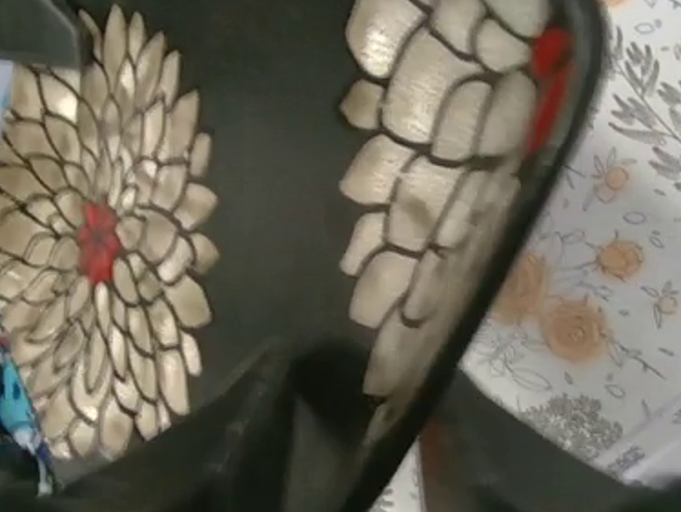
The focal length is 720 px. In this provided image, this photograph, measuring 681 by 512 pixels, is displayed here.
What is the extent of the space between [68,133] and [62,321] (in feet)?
0.199

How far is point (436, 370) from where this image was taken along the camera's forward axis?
0.347ft

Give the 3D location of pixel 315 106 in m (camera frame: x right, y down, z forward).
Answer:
(-0.004, -0.028, 0.134)

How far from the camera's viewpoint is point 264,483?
97mm

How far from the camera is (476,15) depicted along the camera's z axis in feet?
0.343

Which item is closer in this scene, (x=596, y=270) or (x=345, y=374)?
(x=345, y=374)

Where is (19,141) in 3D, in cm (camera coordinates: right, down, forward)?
(-10.8, -3.9, 24.3)

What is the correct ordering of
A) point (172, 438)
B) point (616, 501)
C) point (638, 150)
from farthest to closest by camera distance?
point (638, 150) → point (172, 438) → point (616, 501)

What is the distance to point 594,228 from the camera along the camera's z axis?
33.4 cm

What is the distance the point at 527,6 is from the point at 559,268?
0.258 meters

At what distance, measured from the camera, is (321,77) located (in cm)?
13.3

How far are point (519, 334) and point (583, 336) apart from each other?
0.031 meters

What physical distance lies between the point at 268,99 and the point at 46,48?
10.8 centimetres

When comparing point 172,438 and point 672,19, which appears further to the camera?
point 672,19

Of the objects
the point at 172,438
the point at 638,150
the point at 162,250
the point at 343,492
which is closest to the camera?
the point at 172,438

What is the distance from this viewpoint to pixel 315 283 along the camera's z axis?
0.431 ft

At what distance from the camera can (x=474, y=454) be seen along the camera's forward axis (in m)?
0.085

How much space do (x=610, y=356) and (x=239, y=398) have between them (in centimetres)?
25.2

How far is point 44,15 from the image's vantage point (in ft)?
0.705

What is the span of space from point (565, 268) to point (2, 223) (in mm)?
242

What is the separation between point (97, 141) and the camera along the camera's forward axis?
0.724ft

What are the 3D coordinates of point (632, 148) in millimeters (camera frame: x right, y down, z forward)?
(137, -50, 330)

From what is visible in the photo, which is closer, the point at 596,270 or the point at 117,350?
the point at 117,350
